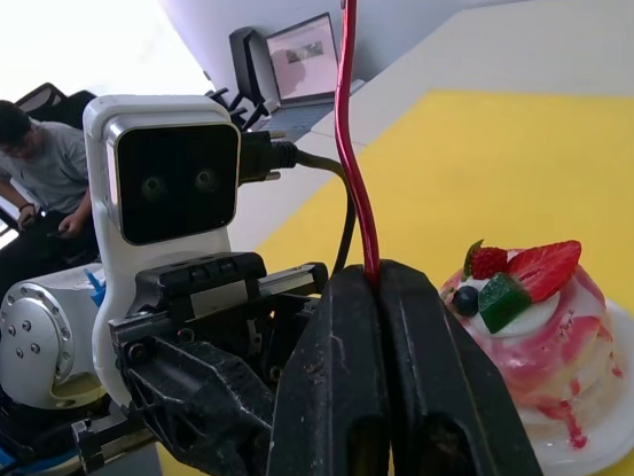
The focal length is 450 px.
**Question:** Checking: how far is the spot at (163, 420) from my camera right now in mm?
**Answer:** 110

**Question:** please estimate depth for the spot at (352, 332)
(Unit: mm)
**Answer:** 69

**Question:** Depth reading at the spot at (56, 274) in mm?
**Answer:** 241

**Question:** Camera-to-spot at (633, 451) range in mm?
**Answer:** 209

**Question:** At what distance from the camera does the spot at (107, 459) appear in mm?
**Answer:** 118

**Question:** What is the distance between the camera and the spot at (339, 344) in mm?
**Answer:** 67

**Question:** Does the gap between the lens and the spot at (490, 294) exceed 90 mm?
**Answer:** yes

